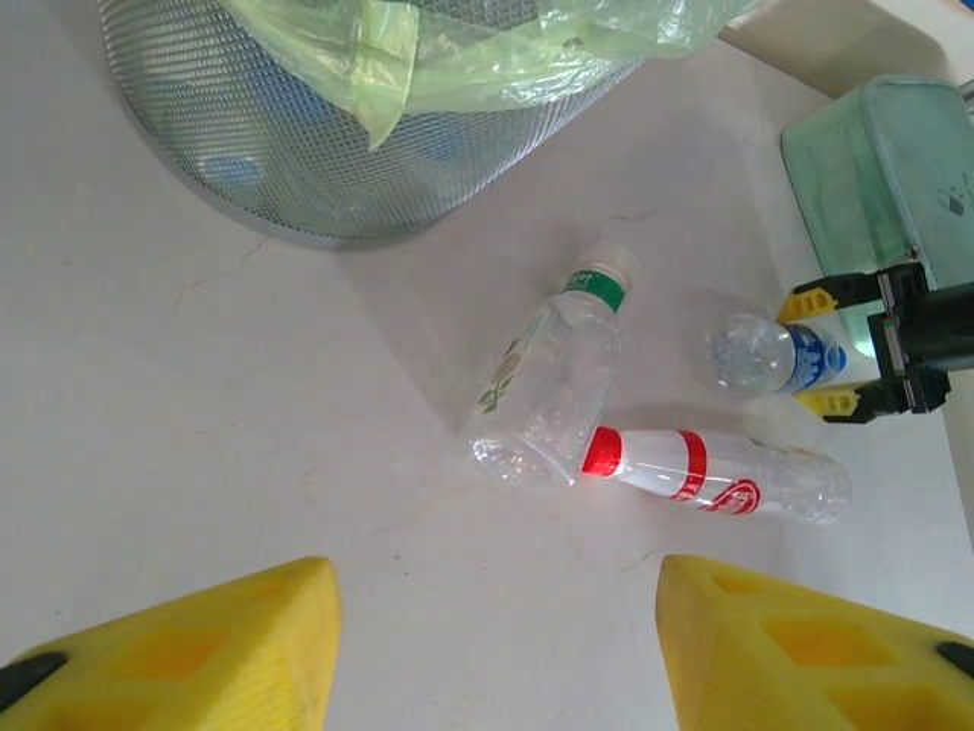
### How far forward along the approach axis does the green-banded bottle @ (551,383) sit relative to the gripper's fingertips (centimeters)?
For the fingertips to be even with the green-banded bottle @ (551,383), the arm must advance 22.3 cm.

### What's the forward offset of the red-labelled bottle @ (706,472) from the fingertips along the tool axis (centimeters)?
The gripper's remaining advance to be level with the red-labelled bottle @ (706,472) is 24.0 cm.

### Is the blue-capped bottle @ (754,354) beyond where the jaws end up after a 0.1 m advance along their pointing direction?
yes

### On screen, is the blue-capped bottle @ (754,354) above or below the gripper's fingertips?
In the image, the blue-capped bottle @ (754,354) is above the gripper's fingertips.

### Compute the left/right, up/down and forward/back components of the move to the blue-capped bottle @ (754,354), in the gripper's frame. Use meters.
The hand-frame displacement from the fingertips to the blue-capped bottle @ (754,354) is 0.187 m right, 0.106 m down and 0.321 m forward.

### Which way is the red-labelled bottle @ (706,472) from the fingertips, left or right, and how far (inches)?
Lining my fingers up with the red-labelled bottle @ (706,472) takes a sideways move of 5.3 in right.

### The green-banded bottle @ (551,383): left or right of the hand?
The green-banded bottle @ (551,383) is positioned to the gripper's right.

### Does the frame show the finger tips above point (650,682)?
Yes.

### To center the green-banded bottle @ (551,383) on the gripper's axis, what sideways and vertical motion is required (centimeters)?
To center the green-banded bottle @ (551,383) on the tool axis, the gripper moves 3.2 cm right and 8.0 cm down.

